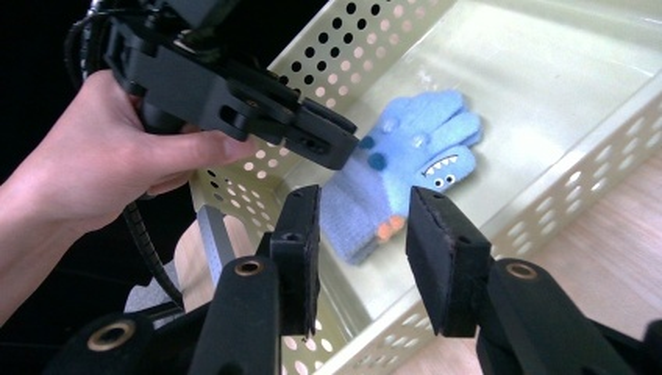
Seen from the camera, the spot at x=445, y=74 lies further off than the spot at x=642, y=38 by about 7 cm.
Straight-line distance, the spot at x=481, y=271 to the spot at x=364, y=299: 16 cm.
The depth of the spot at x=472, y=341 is 18 cm.
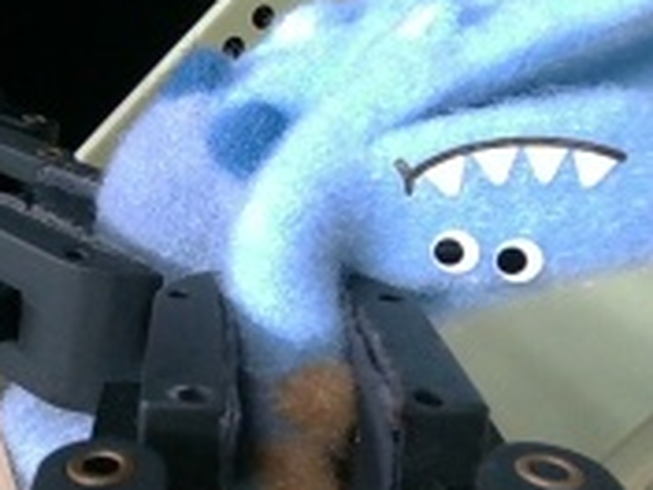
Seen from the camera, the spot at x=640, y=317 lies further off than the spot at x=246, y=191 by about 14 cm.
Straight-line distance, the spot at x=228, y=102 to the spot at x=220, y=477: 5 cm.
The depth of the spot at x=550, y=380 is 24 cm.
